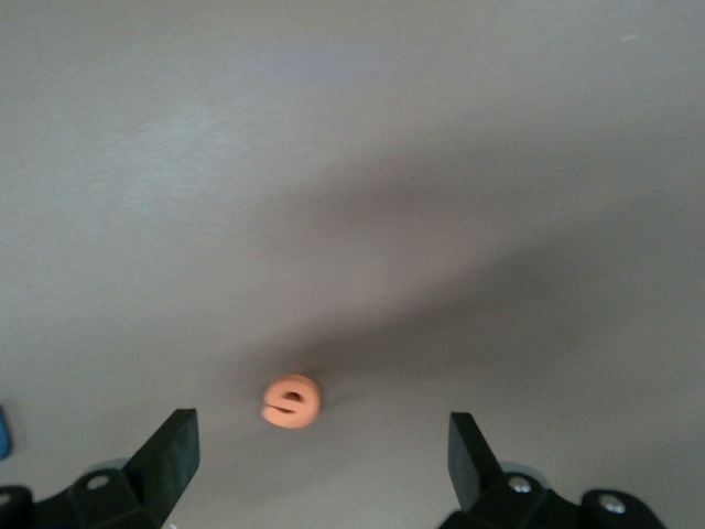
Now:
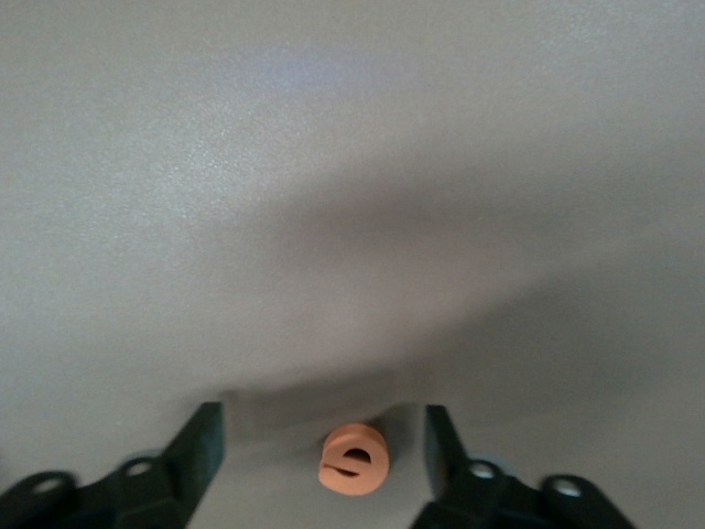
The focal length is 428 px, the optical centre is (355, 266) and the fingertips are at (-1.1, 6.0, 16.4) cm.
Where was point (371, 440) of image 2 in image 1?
[307, 386]
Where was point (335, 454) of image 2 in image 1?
[276, 397]
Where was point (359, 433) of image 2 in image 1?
[294, 381]
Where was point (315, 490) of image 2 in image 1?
[262, 426]
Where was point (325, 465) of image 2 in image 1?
[267, 405]
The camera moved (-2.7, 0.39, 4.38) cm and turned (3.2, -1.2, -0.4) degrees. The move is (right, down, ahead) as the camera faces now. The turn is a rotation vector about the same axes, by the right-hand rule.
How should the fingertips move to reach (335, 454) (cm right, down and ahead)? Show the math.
Match in image 1: (276, 397)
Lens distortion: small
Without the rotation = (276, 397) rotated by (-3.2, 1.2, 0.4) degrees = (283, 423)
Parallax in x = 283 − 335 = -52 px
Pixels from centre = 283 − 355 = -72 px
Depth = (focal length × move right − pixels from centre × move ahead) / parallax = (428 × (-2.7) − (-72) × 4.38) / (-52) = (-1155.6 − (-315.36)) / (-52) = -840.24 / (-52) = 16.2 cm
Right of the camera = (x − centre x) × depth / focal length = (335 − 355) × 16.2 / 428 = -0.8 cm
Down from the camera = (y − centre y) × depth / focal length = (454 − 266) × 16.2 / 428 = 7.1 cm
From the fingertips = (right, down, depth) − fingertips = (-0.8, 7.1, 16.2) − (-1.1, 6.0, 16.4) = (0.3, 1.1, -0.2) cm
Is that point where the fingertips would close? maybe
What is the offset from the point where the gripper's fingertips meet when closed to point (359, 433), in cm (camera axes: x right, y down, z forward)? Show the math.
Match in image 1: (294, 381)
Lens distortion: small
Without the rotation = (294, 381) rotated by (-3.2, 1.2, 0.4) degrees = (301, 406)
Parallax in x = 301 − 359 = -58 px
Pixels from centre = 301 − 355 = -54 px
Depth = (focal length × move right − pixels from centre × move ahead) / parallax = (428 × (-2.7) − (-54) × 4.38) / (-58) = (-1155.6 − (-236.52)) / (-58) = -919.08 / (-58) = 15.8 cm
Right of the camera = (x − centre x) × depth / focal length = (359 − 355) × 15.8 / 428 = 0.1 cm
Down from the camera = (y − centre y) × depth / focal length = (433 − 266) × 15.8 / 428 = 6.2 cm
From the fingertips = (right, down, depth) − fingertips = (0.1, 6.2, 15.8) − (-1.1, 6.0, 16.4) = (1.2, 0.2, -0.6) cm
Is that point where the fingertips would close? yes
